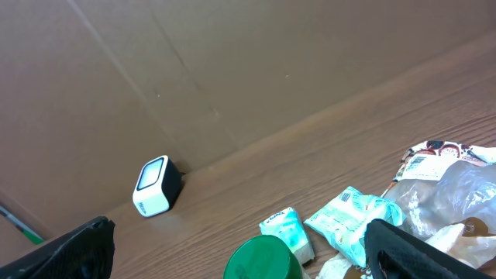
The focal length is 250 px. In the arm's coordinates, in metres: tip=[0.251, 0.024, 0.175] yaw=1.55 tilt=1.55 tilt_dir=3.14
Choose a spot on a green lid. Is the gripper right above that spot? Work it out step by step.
Green lid: pixel (262, 260)
Where the gripper would land: below the image
Offset right in the image ≈ -0.046 m
Offset up in the image ≈ 0.079 m
Image right, in the arm's axes = (cos(yaw), sin(yaw)) = (cos(1.55), sin(1.55)) = (0.021, 1.000)
Image up, in the arm's axes = (-sin(yaw), cos(yaw)) = (-1.000, 0.021)
Move = offset right × image right + offset up × image up = -0.046 × (0.021, 1.000) + 0.079 × (-1.000, 0.021) = (-0.080, -0.044) m
New position = tip + move = (0.251, 0.024) + (-0.080, -0.044) = (0.171, -0.020) m
Distance to move = √((-0.080)² + (-0.044)²) = 0.091 m
Lined up (within 0.02 m)? 0.091 ≥ 0.02, so no
